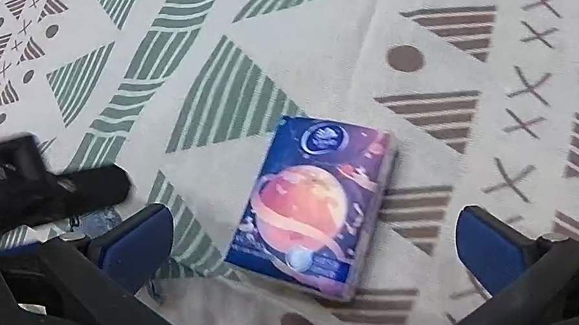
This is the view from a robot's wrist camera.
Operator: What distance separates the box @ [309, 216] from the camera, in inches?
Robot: About 7.1 inches
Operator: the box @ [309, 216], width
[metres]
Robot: About 0.051 metres
